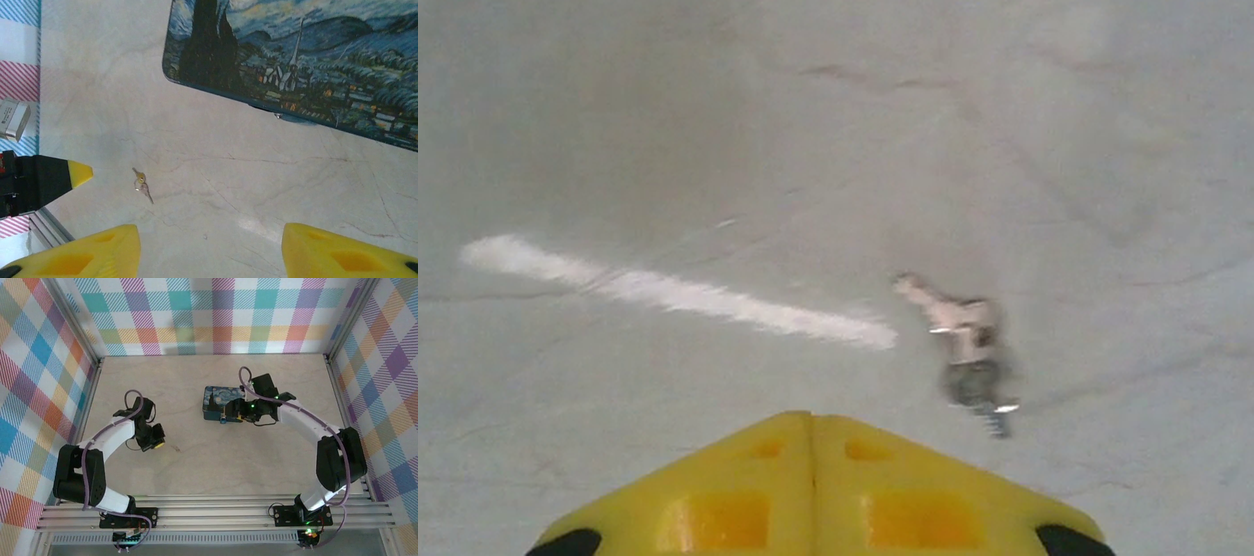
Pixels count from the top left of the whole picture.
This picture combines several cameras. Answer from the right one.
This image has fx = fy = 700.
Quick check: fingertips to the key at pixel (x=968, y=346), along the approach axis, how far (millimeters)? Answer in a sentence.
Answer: Ignoring sideways offset, the key at pixel (x=968, y=346) is ahead of the fingertips along the gripper's pointing direction by 53 millimeters.
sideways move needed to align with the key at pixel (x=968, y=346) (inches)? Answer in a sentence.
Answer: Centering the tool tip on the key at pixel (x=968, y=346) calls for a sideways translation of 1.3 inches to the right.
